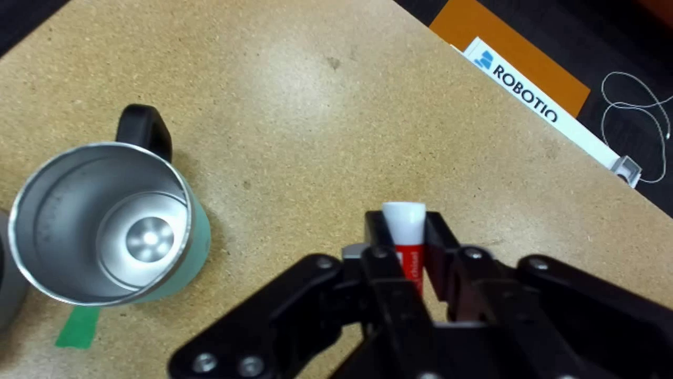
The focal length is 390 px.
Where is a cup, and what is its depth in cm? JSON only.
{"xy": [108, 229], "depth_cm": 28.8}
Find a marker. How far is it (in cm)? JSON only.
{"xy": [403, 213], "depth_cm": 16.2}
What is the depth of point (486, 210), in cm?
36.9
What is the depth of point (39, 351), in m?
0.275
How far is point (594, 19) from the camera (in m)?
1.466
